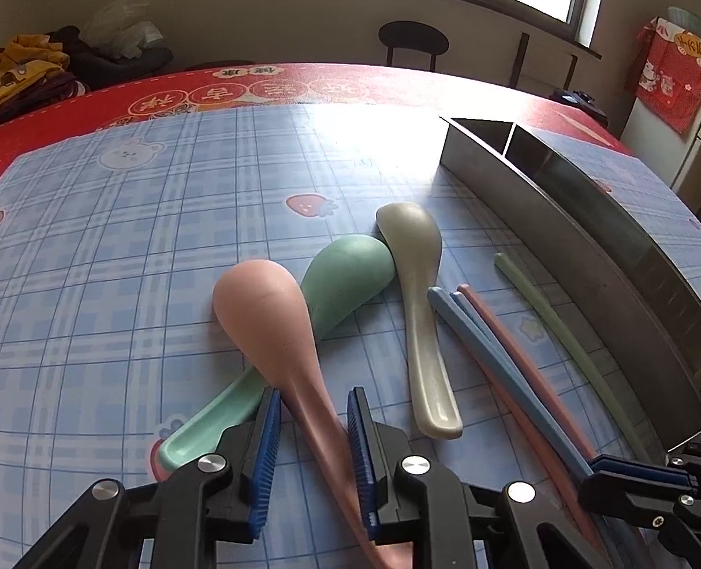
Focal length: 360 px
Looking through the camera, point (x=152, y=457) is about 10.4 cm away.
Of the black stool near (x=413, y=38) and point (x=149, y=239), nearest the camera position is point (x=149, y=239).
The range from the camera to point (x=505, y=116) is 41.9 cm.
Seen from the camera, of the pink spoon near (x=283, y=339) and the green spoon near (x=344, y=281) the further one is the green spoon.
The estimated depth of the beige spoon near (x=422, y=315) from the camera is 15.7 cm.
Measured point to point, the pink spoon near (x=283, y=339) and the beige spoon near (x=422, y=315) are 6.5 cm apart.
